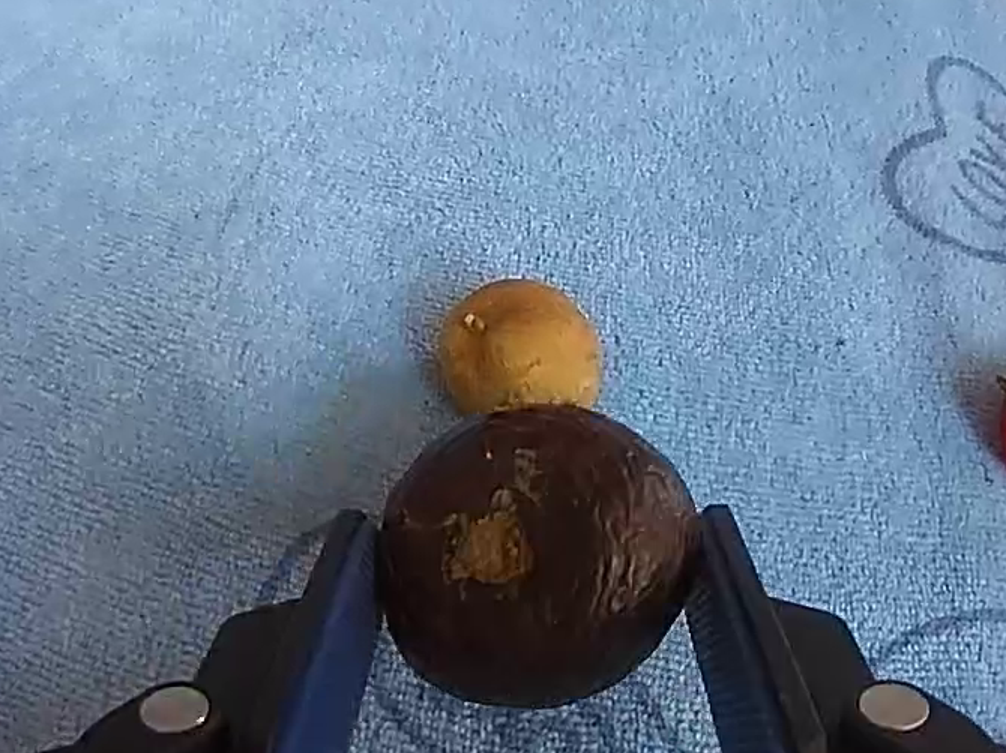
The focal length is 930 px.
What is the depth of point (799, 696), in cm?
7.7
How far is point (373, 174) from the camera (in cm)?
19.6
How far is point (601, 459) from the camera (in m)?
0.112
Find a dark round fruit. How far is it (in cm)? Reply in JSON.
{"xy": [533, 555], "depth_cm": 10.7}
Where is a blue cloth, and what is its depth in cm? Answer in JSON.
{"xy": [90, 206], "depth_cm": 16.9}
